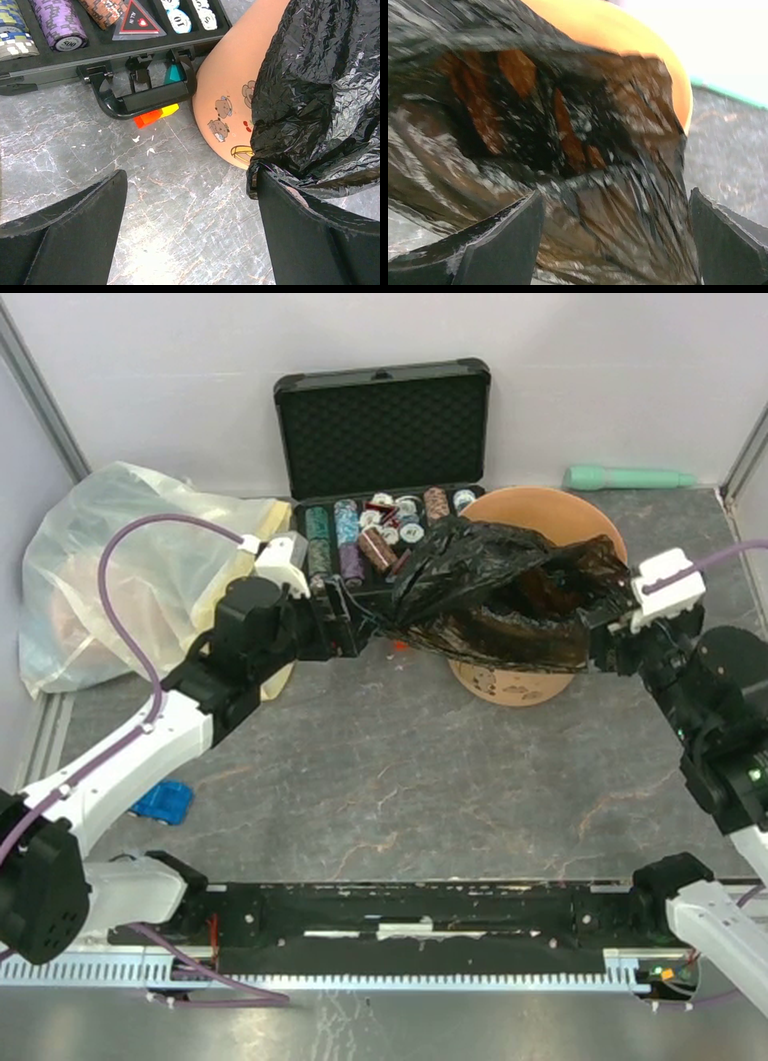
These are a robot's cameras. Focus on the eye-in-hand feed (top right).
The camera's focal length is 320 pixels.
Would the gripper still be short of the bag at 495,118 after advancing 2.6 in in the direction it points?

Yes.

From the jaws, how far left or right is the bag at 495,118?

11.7 cm left to line up with the bag at 495,118.

